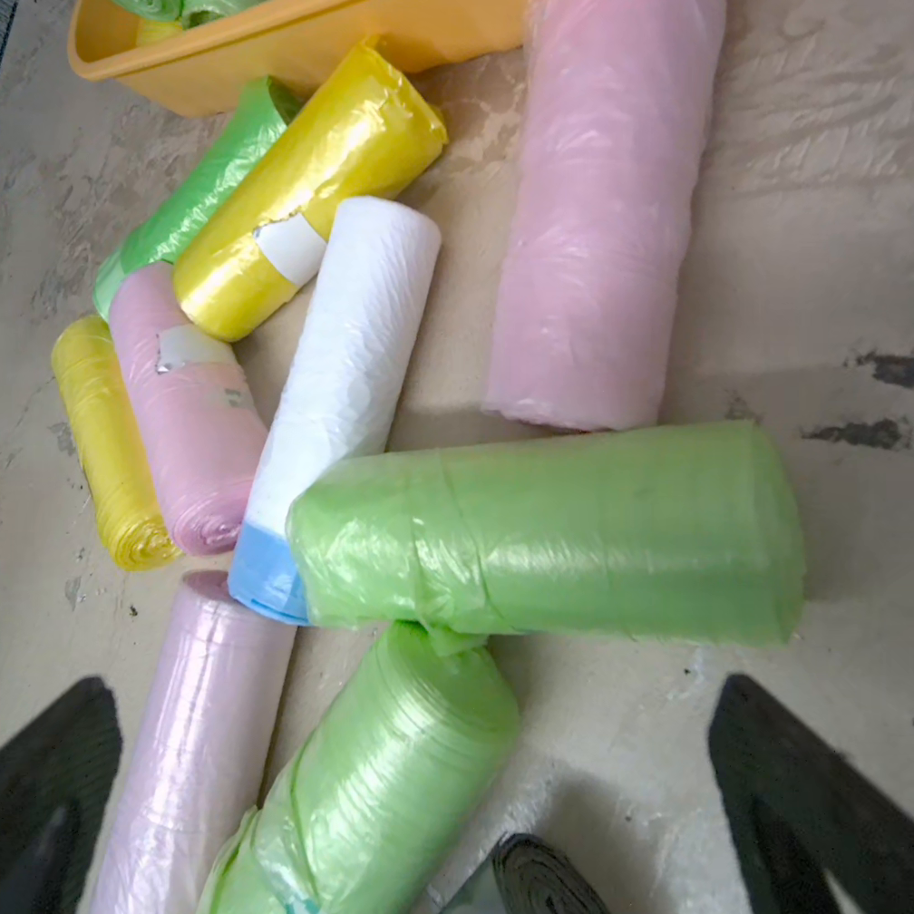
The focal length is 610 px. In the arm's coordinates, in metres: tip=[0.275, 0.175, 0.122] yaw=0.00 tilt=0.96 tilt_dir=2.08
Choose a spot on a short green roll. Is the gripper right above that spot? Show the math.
Short green roll: pixel (550, 530)
Spot straight below the gripper: (626, 667)
Offset right in the image: about -0.002 m
Offset up in the image: about 0.033 m
Image right, in the arm's axes = (cos(yaw), sin(yaw)) = (cos(0.00), sin(0.00)) = (1.000, 0.000)
Image up, in the arm's axes = (-sin(yaw), cos(yaw)) = (0.000, 1.000)
Move = offset right * image right + offset up * image up = -0.002 * (1.000, 0.000) + 0.033 * (0.000, 1.000) = (-0.002, 0.033) m
New position = tip + move = (0.275, 0.175) + (-0.002, 0.033) = (0.273, 0.208) m
Distance to move = sqrt((-0.002)^2 + 0.033^2) = 0.033 m
Lined up (within 0.02 m)? 0.033 >= 0.02, so no
